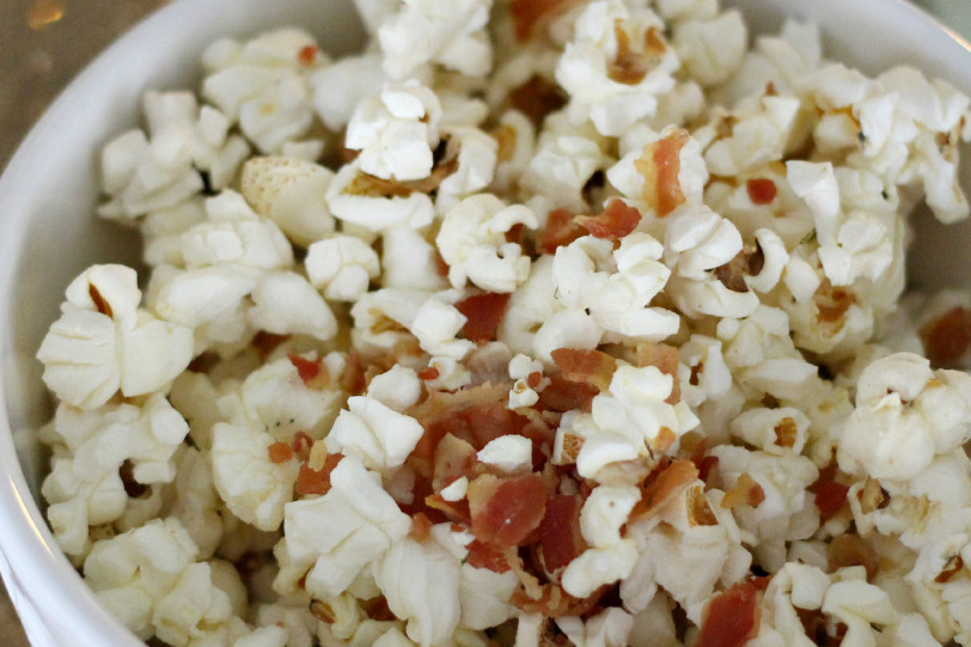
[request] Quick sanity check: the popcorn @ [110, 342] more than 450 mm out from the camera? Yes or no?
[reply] no
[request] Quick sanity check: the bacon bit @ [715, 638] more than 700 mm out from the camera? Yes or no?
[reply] no
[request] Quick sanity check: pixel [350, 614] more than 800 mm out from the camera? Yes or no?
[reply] no
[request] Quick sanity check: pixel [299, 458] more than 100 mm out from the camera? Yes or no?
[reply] yes
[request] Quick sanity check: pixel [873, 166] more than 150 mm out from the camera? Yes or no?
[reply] yes
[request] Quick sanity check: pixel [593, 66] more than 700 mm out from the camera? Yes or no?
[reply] no
